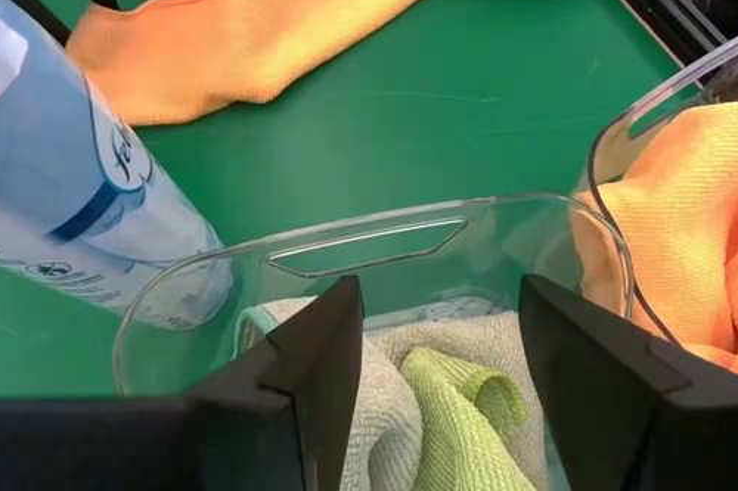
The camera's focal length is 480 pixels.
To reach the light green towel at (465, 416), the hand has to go right.
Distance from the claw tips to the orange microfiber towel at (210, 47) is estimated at 24.3 centimetres.
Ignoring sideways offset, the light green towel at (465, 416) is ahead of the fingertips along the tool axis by 2.0 centimetres.
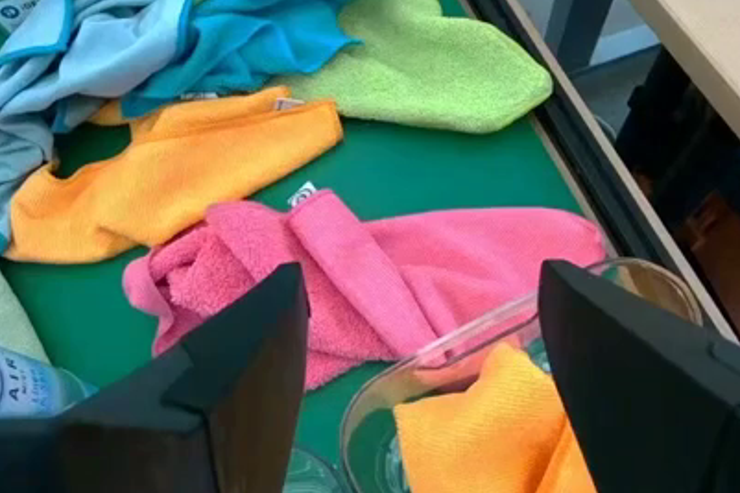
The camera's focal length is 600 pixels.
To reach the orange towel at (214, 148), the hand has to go left.
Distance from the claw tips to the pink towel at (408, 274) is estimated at 25.3 centimetres.
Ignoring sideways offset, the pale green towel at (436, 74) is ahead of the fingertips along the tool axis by 35.5 centimetres.
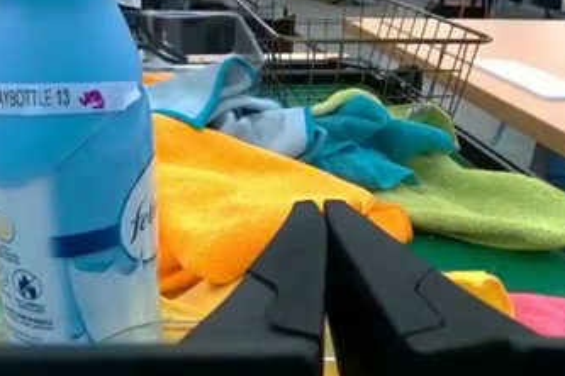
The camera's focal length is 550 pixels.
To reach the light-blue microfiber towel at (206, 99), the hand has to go left.
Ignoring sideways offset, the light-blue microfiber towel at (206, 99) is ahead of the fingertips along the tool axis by 29.3 centimetres.
